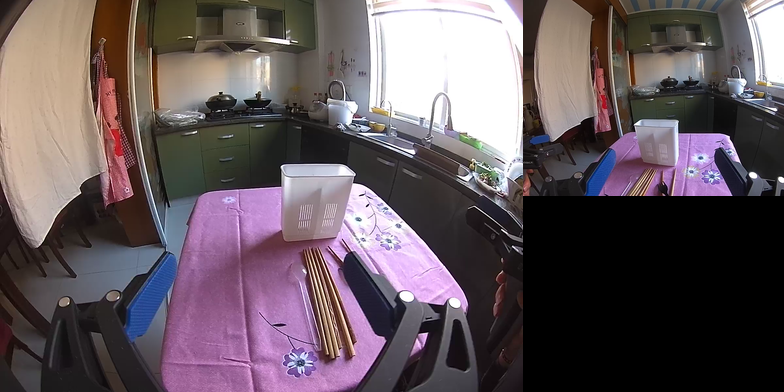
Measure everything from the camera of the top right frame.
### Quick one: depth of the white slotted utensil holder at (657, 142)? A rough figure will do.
39 centimeters.

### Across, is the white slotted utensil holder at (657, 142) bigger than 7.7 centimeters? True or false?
True.

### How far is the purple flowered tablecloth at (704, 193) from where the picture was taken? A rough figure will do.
27 centimeters.

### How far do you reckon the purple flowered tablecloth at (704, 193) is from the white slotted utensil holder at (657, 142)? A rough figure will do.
22 centimeters.

